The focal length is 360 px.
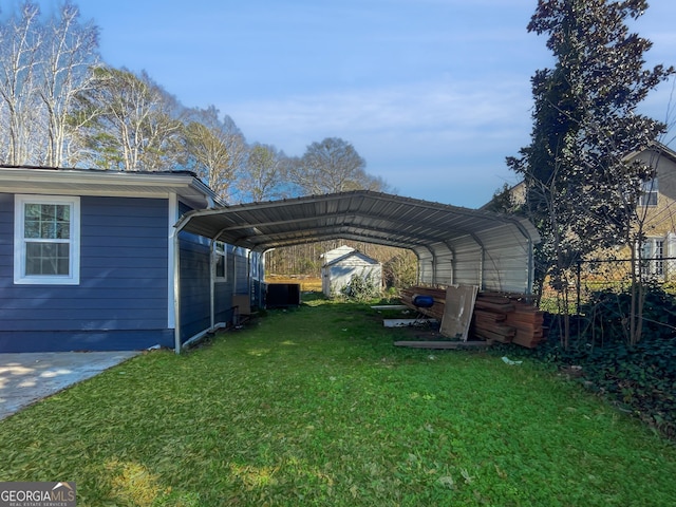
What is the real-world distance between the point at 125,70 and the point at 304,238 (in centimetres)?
1730

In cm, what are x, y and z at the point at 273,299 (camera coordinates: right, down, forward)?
(-256, 181, 1434)

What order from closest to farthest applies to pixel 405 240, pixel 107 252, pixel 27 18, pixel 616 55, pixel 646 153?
1. pixel 107 252
2. pixel 616 55
3. pixel 646 153
4. pixel 405 240
5. pixel 27 18

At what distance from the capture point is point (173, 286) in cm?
599

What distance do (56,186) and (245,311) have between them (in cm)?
535

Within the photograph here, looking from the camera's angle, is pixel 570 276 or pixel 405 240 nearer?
pixel 570 276

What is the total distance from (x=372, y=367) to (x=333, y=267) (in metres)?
11.8

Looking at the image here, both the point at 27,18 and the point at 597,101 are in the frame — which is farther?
the point at 27,18

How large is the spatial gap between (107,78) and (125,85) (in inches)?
50.0

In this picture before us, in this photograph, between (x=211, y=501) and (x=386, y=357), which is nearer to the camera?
(x=211, y=501)

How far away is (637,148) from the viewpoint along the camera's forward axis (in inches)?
292

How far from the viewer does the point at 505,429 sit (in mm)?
3121

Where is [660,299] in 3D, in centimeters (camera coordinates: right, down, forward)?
(461, 66, 520)

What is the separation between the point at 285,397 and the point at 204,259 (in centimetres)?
472

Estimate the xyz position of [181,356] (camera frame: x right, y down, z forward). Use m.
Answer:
(-2.44, 1.60, 5.66)

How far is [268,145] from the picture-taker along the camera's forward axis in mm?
29625

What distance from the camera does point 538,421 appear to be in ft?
10.8

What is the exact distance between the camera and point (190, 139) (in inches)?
973

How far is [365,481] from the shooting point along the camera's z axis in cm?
238

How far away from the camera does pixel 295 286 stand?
47.6 ft

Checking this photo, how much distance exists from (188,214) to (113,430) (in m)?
3.41

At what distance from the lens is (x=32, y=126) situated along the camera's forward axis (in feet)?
59.5

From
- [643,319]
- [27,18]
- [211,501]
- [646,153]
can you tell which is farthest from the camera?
[27,18]
